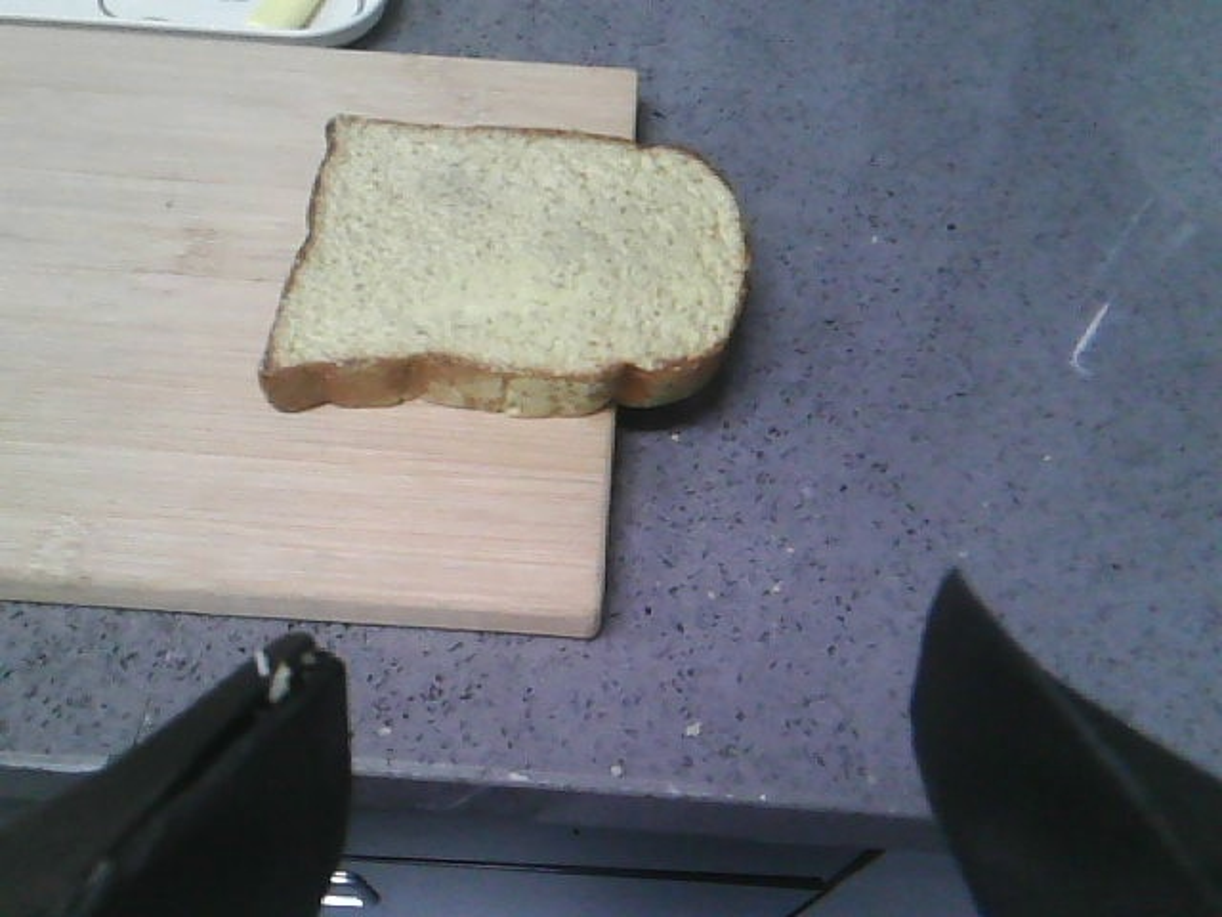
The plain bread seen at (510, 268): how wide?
13.9 centimeters
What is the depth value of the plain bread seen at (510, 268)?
29.3 centimeters
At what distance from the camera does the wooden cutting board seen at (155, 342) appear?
29.2 centimeters
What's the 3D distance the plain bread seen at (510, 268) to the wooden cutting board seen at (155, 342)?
11.2 centimeters
